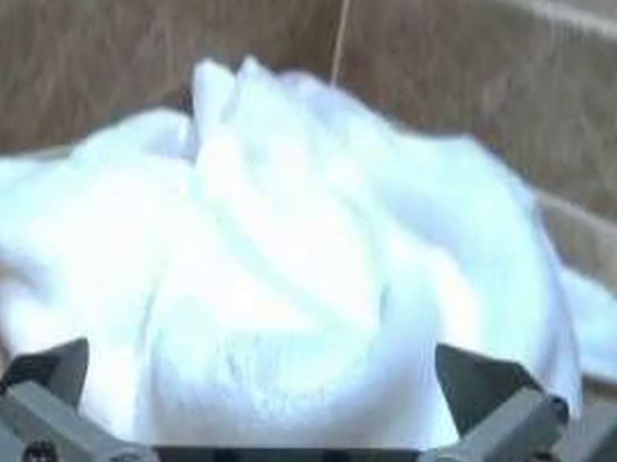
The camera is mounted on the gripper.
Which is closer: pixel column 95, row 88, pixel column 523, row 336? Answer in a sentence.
For pixel column 95, row 88 versus pixel column 523, row 336, closer to the camera is pixel column 523, row 336.
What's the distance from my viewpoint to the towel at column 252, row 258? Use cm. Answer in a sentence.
The picture puts the towel at column 252, row 258 at a depth of 33.1 centimetres.
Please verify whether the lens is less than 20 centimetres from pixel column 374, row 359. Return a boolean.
false
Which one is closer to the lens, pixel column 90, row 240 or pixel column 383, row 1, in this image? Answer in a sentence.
In this photo, of pixel column 90, row 240 and pixel column 383, row 1, the one closer to the camera is pixel column 90, row 240.
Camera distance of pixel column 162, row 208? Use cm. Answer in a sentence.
Relative to the camera, pixel column 162, row 208 sits at a depth of 35.4 centimetres.
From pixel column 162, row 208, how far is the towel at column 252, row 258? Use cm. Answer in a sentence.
distance from pixel column 162, row 208 to the towel at column 252, row 258 is roughly 5.3 centimetres
